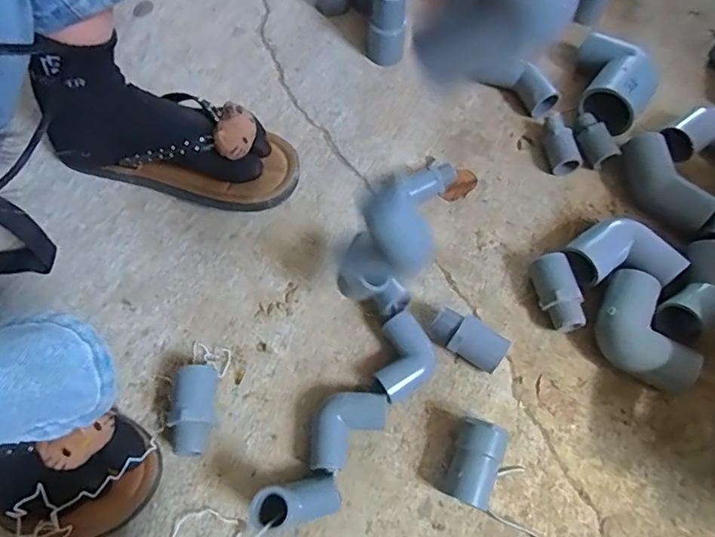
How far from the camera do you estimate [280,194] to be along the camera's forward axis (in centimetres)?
46.6

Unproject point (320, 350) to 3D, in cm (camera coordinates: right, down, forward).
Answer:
(-3.1, 6.9, 44.5)

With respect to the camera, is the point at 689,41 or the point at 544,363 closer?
the point at 544,363

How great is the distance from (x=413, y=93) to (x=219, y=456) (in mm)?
409

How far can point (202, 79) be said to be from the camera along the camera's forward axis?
1.867 ft

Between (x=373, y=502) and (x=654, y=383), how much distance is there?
10.02 inches

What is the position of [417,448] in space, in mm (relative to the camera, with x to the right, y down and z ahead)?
(47, 141, 414)

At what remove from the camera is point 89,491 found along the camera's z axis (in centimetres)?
37.0

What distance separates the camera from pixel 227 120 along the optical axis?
1.457 feet

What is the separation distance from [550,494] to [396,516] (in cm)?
12.0

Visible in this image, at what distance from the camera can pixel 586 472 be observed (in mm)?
413

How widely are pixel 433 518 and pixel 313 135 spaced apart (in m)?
0.37

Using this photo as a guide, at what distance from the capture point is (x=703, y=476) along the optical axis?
417 millimetres

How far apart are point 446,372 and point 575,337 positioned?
0.394 feet

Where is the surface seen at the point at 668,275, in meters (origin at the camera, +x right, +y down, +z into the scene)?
(0.268, 0.006, 0.454)

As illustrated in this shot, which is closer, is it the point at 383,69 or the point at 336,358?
the point at 336,358

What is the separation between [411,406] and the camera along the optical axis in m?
0.42

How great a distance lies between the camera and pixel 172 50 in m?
0.59

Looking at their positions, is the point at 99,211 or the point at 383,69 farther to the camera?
the point at 383,69

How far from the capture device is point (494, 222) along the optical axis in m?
0.51

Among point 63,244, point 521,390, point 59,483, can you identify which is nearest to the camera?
point 59,483

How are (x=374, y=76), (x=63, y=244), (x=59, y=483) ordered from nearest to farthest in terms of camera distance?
(x=59, y=483) → (x=63, y=244) → (x=374, y=76)

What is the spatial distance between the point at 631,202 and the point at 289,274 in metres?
0.34
